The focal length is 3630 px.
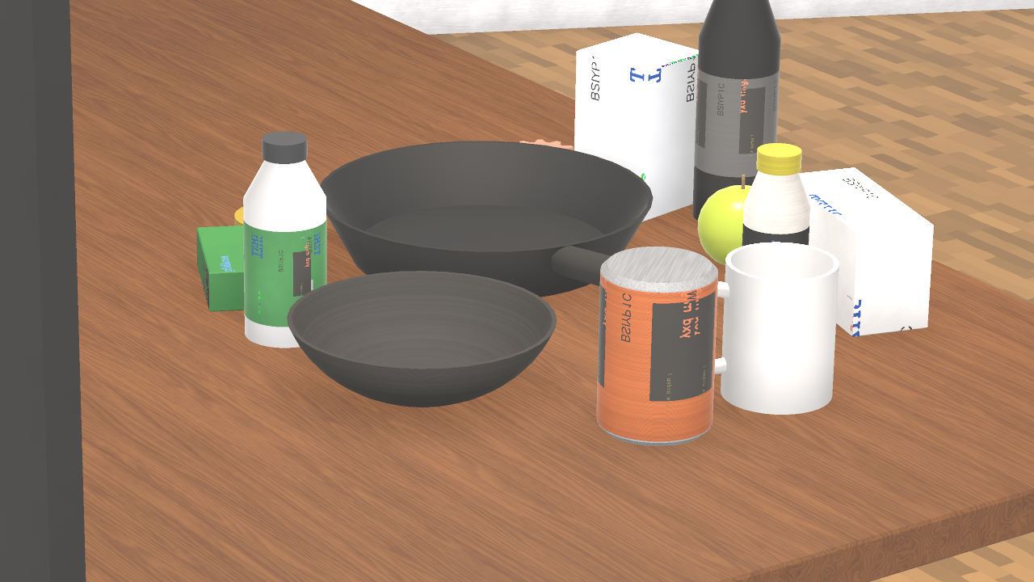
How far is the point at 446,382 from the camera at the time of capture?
7.519 feet

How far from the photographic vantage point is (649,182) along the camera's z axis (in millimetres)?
2671

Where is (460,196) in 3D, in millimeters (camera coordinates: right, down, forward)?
(-42, -70, 2695)

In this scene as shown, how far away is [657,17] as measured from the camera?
5.591 m

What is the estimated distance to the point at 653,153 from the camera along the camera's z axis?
8.747ft

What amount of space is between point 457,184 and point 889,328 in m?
0.386

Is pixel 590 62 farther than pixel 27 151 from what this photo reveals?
Yes

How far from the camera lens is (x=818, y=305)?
232.0cm

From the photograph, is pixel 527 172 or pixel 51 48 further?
pixel 527 172

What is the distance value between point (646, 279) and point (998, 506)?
258 mm

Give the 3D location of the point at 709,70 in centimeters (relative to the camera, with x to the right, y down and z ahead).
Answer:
(14.0, -16.0, 263.5)

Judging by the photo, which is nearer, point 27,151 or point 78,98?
point 27,151

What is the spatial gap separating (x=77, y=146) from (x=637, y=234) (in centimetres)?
46.7

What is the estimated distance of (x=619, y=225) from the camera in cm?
262.5

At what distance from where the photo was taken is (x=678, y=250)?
2302 millimetres

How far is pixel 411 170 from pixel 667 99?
0.646 ft

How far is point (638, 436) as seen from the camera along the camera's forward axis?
7.486 ft
